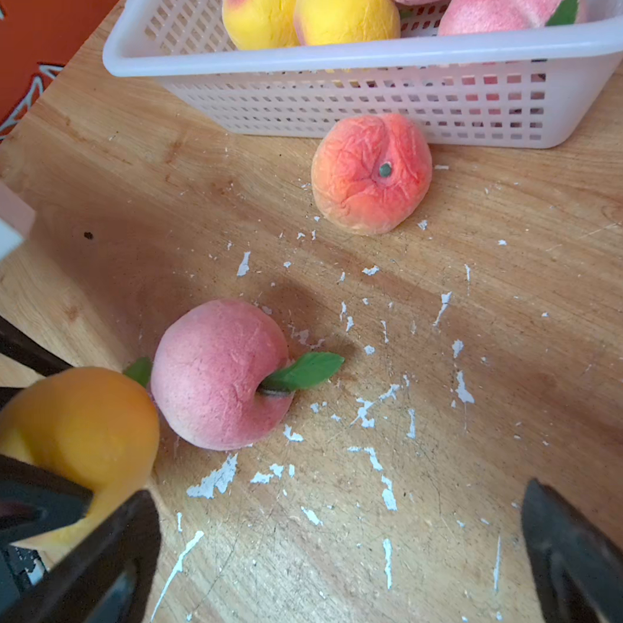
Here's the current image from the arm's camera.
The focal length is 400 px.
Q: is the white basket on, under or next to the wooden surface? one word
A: On
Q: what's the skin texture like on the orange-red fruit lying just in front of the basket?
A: Wrinkled and creased
Q: Please estimate the fingertips' distance from the blushed peach located at [371, 174]. Report lengths in inches.
A: ~6.5 in
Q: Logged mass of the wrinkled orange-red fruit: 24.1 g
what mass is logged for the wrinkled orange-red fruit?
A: The wrinkled orange-red fruit is logged at 24.1 g.
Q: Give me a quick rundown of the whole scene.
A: A worn wooden surface with scattered white flecks has a pink peach with a green leaf and a wrinkled orange-red one lying on it. A white perforated plastic basket at the top holds more yellow and pink fruit. Dark gripper parts show at the lower edges, with a yellow-orange fruit by the black fingers on the left.
